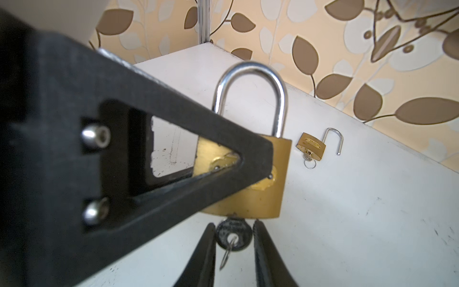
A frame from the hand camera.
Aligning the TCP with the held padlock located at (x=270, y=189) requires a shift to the right.
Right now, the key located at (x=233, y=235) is 8 mm from the gripper tips.
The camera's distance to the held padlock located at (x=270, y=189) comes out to 79 mm.
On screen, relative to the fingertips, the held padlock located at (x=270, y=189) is higher.
